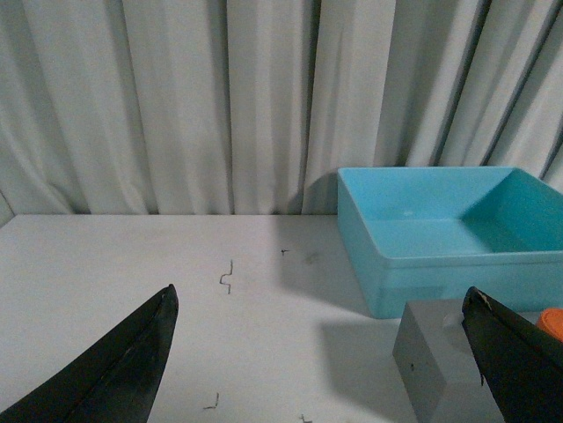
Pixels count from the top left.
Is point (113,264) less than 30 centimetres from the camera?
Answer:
No
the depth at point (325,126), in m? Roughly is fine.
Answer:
0.53 metres
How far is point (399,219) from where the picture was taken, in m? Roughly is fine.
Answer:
0.62 metres
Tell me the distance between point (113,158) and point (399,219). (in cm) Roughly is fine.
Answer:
49 centimetres
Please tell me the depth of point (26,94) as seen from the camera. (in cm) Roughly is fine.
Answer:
51 centimetres
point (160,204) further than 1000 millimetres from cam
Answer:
No
